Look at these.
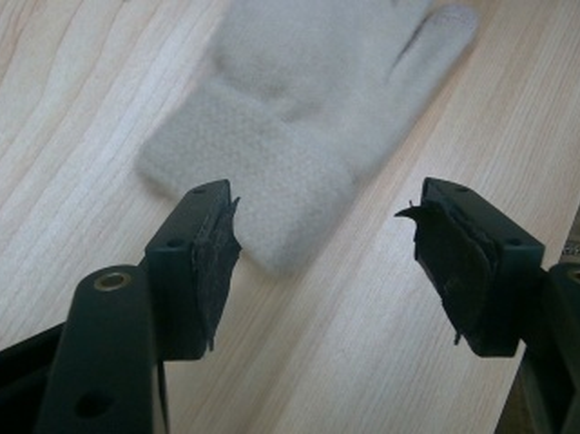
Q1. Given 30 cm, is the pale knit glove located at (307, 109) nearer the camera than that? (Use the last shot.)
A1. Yes

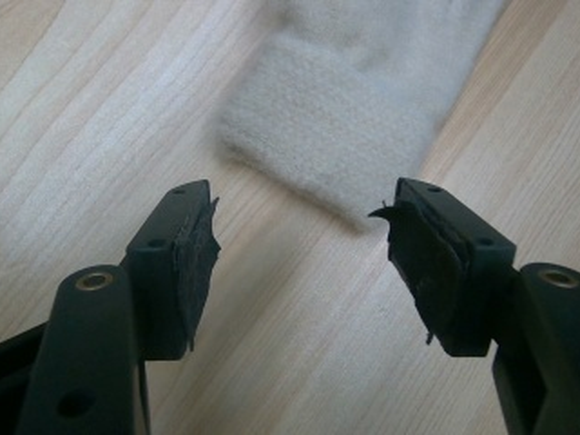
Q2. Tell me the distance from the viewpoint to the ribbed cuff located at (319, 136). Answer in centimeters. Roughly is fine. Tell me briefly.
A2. Maybe 14 cm.

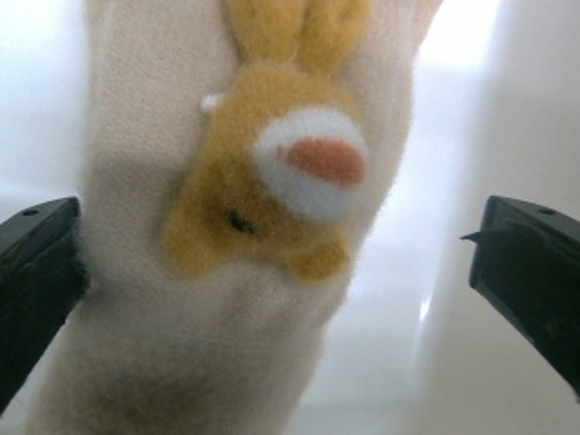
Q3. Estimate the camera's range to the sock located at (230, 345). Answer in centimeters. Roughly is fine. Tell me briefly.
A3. 9 cm.

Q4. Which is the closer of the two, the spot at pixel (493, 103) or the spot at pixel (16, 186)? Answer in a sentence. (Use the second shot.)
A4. The spot at pixel (16, 186) is closest.

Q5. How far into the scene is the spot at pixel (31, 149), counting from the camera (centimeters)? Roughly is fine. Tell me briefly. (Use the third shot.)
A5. Depth: 10 cm.

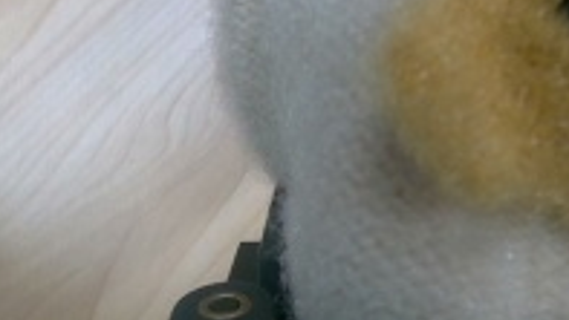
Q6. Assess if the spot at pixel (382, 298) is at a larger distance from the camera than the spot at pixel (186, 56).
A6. No

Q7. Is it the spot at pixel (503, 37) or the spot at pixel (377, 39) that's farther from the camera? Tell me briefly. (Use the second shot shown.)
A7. The spot at pixel (503, 37).

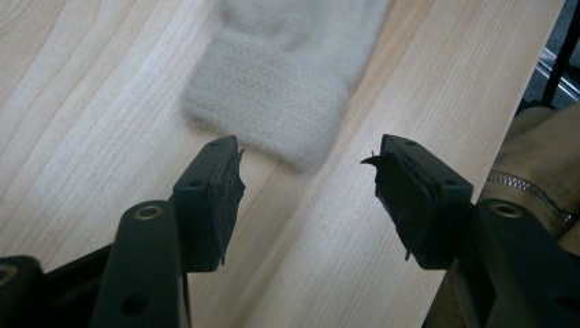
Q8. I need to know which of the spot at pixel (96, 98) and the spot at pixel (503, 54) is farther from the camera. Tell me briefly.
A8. Farther: the spot at pixel (503, 54)

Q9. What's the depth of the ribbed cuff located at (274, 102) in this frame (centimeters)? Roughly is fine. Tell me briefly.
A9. Somewhere near 14 cm.

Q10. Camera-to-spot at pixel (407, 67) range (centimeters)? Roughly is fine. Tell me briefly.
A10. Approximately 18 cm.

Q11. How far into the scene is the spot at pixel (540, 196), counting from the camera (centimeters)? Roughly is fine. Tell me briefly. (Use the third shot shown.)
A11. Estimated at 18 cm.

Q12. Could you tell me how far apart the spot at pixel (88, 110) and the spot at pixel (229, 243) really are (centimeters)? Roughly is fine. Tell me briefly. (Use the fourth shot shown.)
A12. 8 cm

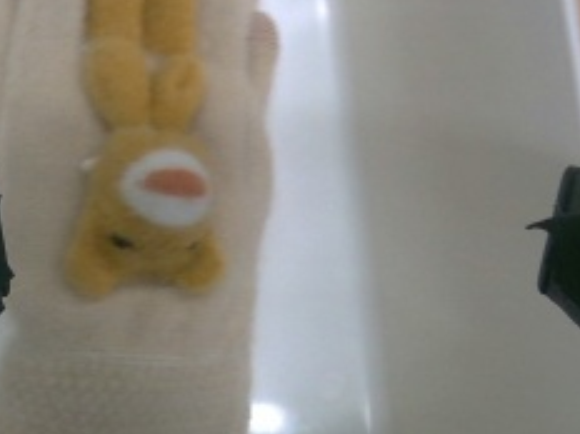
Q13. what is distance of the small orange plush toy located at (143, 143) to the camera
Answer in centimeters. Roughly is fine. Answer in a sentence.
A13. It's 14 cm away.

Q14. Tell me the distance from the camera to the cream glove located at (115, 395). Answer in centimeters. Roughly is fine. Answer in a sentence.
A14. It's 14 cm away.

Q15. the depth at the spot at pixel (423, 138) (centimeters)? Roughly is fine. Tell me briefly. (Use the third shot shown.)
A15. Approximately 15 cm.

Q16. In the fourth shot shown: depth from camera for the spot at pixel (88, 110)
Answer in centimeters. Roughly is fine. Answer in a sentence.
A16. That's 26 cm.

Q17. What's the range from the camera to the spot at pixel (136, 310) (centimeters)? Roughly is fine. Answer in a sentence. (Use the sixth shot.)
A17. It's roughly 14 cm from the lens.

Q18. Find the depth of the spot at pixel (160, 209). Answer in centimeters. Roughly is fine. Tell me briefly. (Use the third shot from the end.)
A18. 25 cm from the camera.

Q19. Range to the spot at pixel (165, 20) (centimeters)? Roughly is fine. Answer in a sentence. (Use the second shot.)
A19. It's 16 cm away.

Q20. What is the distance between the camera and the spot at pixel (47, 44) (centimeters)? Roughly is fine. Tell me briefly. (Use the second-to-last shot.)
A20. Looks like 15 cm.

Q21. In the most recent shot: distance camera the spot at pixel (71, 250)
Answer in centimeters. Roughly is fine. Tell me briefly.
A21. 12 cm.

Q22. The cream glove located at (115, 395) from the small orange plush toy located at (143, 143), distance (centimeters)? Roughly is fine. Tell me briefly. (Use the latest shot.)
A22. roughly 7 cm

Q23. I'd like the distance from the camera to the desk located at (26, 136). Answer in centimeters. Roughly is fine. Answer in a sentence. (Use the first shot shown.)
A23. It's 16 cm away.

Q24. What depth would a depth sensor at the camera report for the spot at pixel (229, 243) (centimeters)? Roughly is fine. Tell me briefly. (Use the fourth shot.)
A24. Approximately 25 cm.

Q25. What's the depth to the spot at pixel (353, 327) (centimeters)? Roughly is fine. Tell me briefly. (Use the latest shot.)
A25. 22 cm.

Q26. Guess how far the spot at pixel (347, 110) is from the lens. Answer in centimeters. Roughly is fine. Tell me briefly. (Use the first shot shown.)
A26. About 17 cm from the camera.

